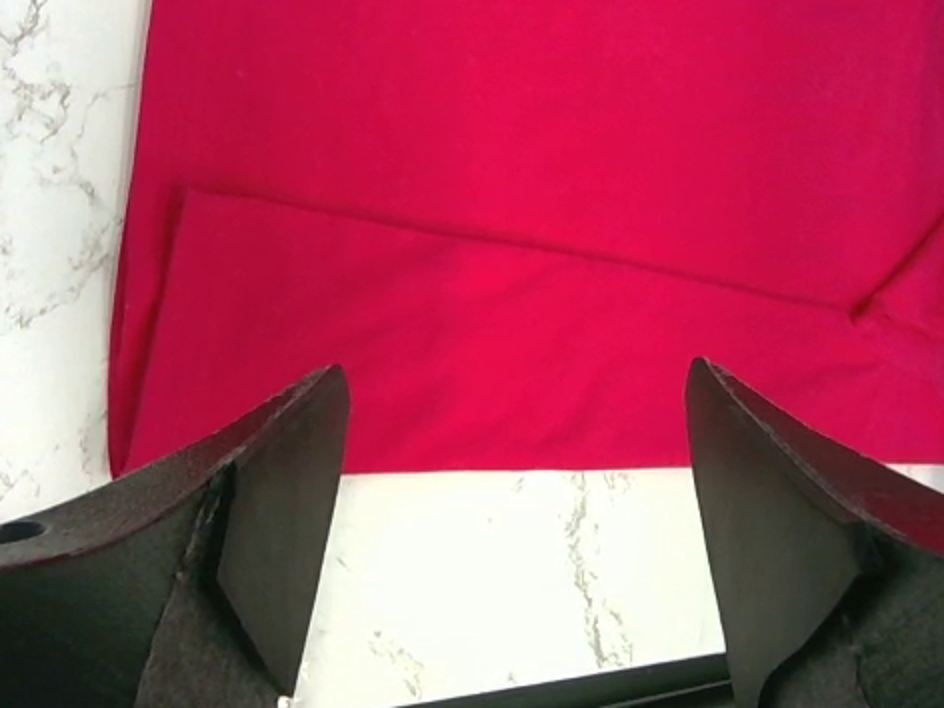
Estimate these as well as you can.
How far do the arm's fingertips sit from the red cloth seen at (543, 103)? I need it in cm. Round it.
Approximately 25 centimeters.
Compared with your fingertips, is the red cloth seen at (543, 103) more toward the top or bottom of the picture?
Top.
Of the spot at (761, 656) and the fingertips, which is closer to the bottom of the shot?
The spot at (761, 656).
